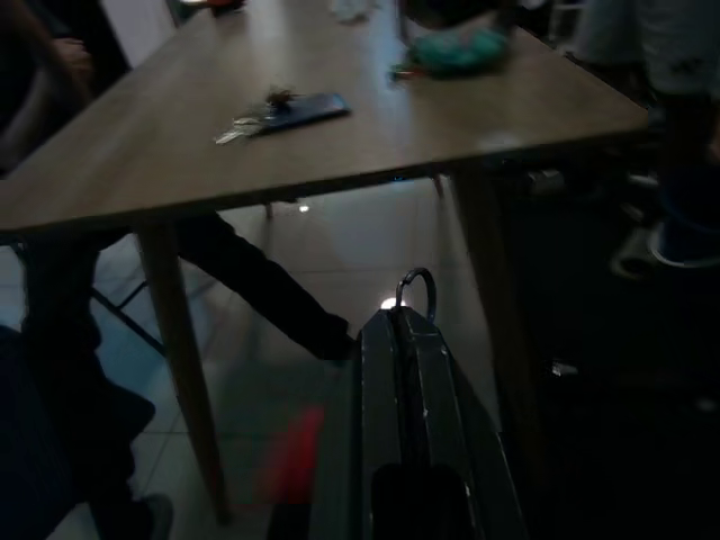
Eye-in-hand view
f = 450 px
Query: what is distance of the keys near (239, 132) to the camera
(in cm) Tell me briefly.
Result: It's roughly 45.5 cm from the lens.
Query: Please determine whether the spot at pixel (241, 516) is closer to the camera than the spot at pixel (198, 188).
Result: no
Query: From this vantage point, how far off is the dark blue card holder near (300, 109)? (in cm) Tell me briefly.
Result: 46.2 cm.
